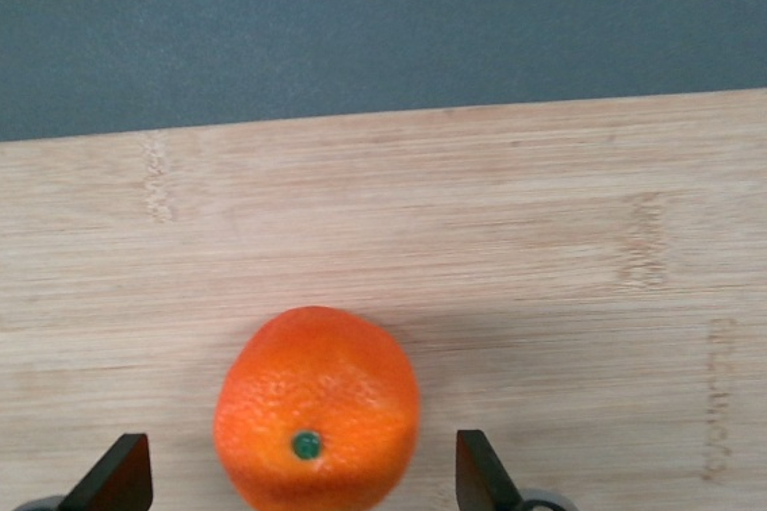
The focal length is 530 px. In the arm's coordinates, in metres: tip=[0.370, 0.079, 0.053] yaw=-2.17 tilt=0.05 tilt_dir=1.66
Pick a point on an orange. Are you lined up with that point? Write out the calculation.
Orange: at (317, 414)
Going straight down, the gripper lands at: (305, 466)
Error right in the picture ≈ 0.004 m
Error up in the picture ≈ 0.019 m
Picture right, in the arm's axes = (cos(yaw), sin(yaw)) = (cos(-2.17), sin(-2.17)) = (-0.564, -0.826)
Picture up, in the arm's axes = (-sin(yaw), cos(yaw)) = (0.826, -0.564)
Move = error right × picture right + error up × picture up = 0.004 × (-0.564, -0.826) + 0.019 × (0.826, -0.564) = (0.013, -0.014) m
Target = tip + move = (0.370, 0.079) + (0.013, -0.014) = (0.383, 0.065) m
Distance to move = √(0.013² + (-0.014)²) = 0.019 m
Lined up (within 0.02 m)? 0.019 < 0.02, so yes
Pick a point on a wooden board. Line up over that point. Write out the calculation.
Wooden board: at (551, 237)
Going straight down, the gripper lands at: (305, 466)
Error right in the picture ≈ 0.090 m
Error up in the picture ≈ 0.067 m
Picture right, in the arm's axes = (cos(yaw), sin(yaw)) = (cos(-2.17), sin(-2.17)) = (-0.564, -0.826)
Picture up, in the arm's axes = (-sin(yaw), cos(yaw)) = (0.826, -0.564)
Move = error right × picture right + error up × picture up = 0.090 × (-0.564, -0.826) + 0.067 × (0.826, -0.564) = (0.005, -0.112) m
Target = tip + move = (0.370, 0.079) + (0.005, -0.112) = (0.375, -0.033) m
Distance to move = √(0.005² + (-0.112)²) = 0.112 m
Lined up to begin with (within 0.02 m)? 0.112 ≥ 0.02, so no
